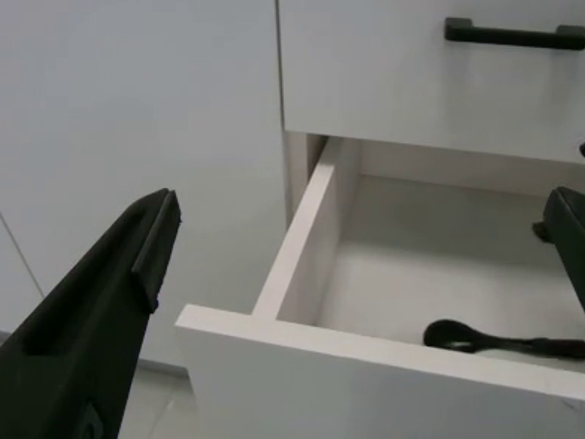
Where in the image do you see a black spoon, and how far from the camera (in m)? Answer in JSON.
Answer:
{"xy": [503, 342], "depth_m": 0.463}

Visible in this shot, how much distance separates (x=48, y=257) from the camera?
66.3 cm

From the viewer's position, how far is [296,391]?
310mm

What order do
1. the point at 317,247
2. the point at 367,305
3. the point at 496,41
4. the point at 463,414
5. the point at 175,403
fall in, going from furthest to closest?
the point at 175,403
the point at 367,305
the point at 317,247
the point at 496,41
the point at 463,414

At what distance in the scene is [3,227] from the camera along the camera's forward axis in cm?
65.2

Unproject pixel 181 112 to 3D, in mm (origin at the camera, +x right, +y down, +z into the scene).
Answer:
(-106, -102, 486)

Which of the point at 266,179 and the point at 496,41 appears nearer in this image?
the point at 496,41

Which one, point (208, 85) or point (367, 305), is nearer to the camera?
point (208, 85)

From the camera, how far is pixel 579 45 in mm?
348

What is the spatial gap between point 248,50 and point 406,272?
0.29 metres

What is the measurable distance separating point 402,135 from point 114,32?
0.27 meters

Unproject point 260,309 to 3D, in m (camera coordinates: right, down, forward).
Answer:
(-0.023, 0.066, 0.355)

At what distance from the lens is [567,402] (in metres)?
0.25

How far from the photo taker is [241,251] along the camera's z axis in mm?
571

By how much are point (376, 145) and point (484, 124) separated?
0.796 ft

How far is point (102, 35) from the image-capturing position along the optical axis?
1.517ft

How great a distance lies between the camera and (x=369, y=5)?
0.39 metres

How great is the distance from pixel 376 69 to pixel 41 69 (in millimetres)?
325
